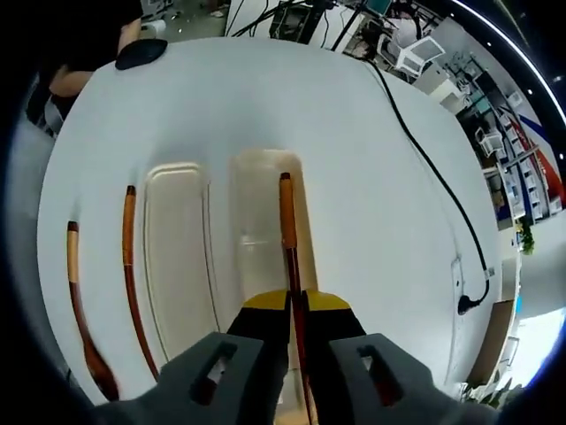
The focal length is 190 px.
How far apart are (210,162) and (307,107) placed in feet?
0.424

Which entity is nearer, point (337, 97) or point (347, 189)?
point (347, 189)

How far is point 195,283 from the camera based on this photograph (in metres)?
0.115

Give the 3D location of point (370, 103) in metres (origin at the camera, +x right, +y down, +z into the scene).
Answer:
(0.128, -0.172, 0.248)

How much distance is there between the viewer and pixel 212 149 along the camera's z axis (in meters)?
0.148

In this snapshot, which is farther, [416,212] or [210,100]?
[416,212]

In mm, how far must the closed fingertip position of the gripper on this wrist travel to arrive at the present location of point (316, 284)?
12

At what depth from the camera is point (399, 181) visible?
0.209 meters

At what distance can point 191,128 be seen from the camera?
14.7 centimetres

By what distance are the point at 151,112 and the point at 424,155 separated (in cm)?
38.3

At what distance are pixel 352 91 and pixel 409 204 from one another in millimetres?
190

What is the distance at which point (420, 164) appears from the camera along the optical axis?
0.244 m

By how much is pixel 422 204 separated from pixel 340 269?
16.3 cm

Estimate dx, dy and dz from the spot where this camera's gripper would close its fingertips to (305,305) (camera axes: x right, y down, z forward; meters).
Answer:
(-0.004, -0.005, -0.039)

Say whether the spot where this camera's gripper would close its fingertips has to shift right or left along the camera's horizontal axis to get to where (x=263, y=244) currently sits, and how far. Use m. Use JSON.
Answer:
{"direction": "left", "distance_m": 0.032}

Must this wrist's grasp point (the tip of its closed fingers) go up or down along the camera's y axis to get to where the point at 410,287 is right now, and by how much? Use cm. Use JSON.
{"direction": "down", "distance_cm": 3.5}

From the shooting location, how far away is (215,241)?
129 millimetres

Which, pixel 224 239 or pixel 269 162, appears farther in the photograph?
pixel 269 162

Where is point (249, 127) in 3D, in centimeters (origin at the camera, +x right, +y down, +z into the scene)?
(-4.1, -7.9, 16.5)

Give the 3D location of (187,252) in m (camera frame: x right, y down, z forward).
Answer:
(-0.076, 0.032, 0.120)

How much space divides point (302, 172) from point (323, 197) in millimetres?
29

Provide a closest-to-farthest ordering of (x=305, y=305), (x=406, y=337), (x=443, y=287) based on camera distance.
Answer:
(x=305, y=305) → (x=406, y=337) → (x=443, y=287)

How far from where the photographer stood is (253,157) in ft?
0.516

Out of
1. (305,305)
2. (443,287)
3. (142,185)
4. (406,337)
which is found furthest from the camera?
(443,287)

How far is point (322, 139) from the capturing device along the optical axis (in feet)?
0.614

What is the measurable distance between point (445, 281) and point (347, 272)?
7.83 inches

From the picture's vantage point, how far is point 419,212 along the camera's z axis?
0.681 feet
